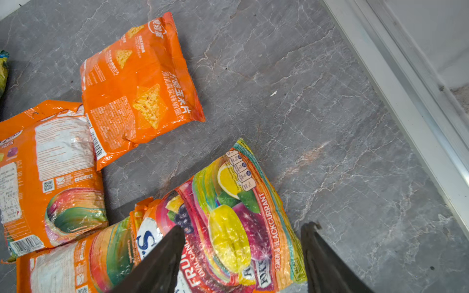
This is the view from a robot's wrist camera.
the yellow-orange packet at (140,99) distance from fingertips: 0.161 metres.
